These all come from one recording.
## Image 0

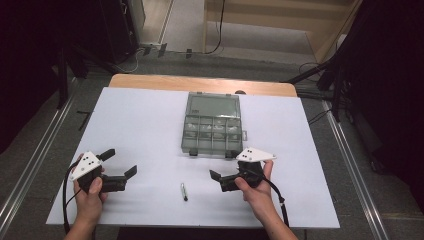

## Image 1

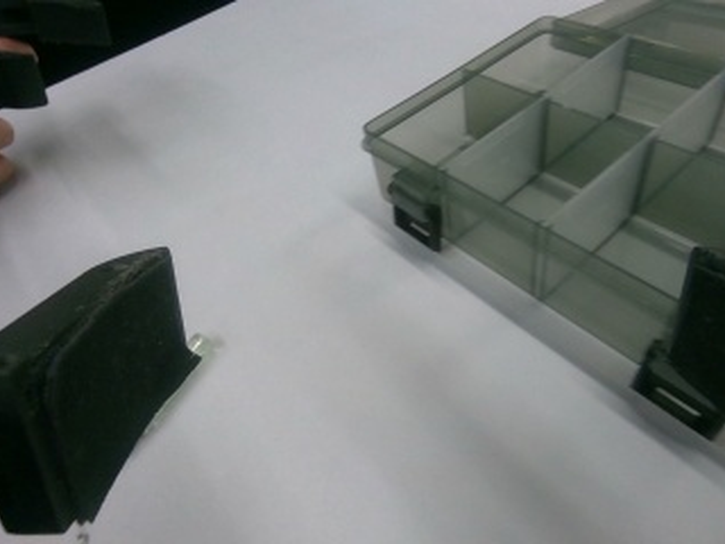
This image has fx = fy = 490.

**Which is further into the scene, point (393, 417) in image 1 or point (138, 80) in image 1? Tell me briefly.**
Point (138, 80) in image 1.

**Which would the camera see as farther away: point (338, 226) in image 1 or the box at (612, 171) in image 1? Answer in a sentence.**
Point (338, 226) in image 1 is deeper.

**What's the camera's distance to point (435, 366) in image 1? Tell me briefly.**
About 180 millimeters.

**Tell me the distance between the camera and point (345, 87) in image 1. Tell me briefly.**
332 millimeters from the camera.

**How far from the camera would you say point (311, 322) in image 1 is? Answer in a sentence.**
I'd estimate 207 millimeters.

